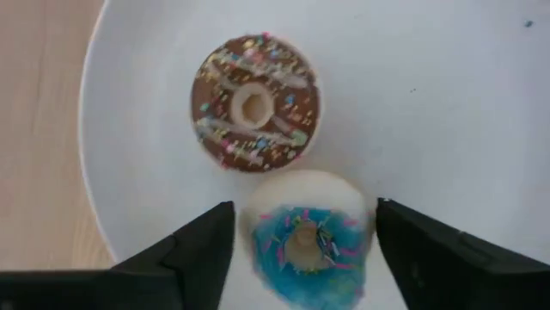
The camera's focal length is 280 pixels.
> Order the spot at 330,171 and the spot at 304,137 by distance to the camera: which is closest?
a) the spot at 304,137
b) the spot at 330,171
a)
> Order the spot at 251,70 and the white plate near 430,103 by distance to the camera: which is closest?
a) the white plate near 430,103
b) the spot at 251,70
b)
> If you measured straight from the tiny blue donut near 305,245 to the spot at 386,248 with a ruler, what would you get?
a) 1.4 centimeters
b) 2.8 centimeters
b)
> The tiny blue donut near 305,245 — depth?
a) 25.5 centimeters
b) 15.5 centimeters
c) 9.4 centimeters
c)
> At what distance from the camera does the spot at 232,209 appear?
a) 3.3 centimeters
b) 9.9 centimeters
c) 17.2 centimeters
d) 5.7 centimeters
b)
